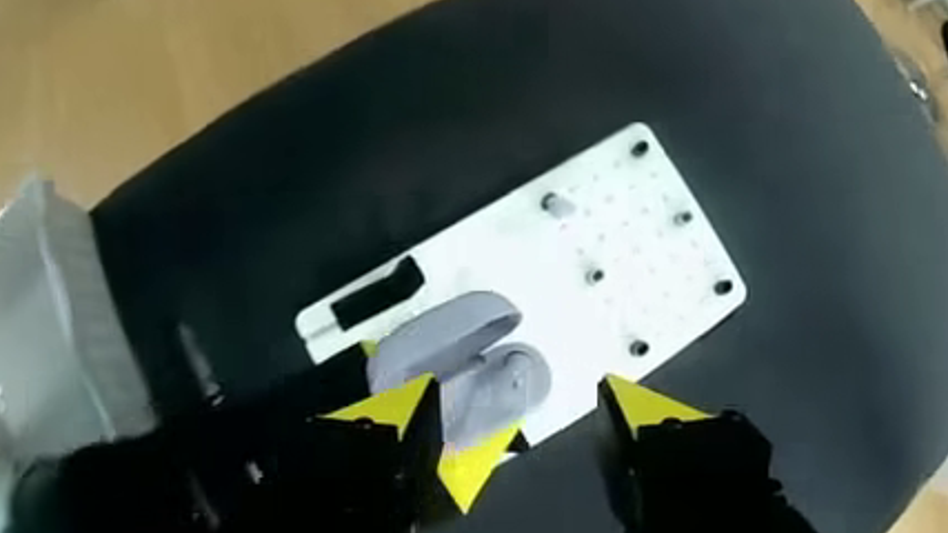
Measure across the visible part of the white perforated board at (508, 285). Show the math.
Real span ≈ 16.0 cm
Edge pixels: (468, 215), (581, 414)
Span in pixels = √((581 − 468)² + (414 − 215)²) = 229 px
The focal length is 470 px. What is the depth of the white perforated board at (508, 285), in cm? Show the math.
Distance from the camera = focal length × real span ÷ span in pixels = 470 × 16.0 ÷ 229 = 32.8 cm
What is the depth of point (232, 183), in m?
0.317
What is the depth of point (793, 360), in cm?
33.3
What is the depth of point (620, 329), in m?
0.319
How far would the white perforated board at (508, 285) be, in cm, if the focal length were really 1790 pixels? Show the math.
Distance from the camera = focal length × real span ÷ span in pixels = 1790 × 16.0 ÷ 229 = 125.1 cm
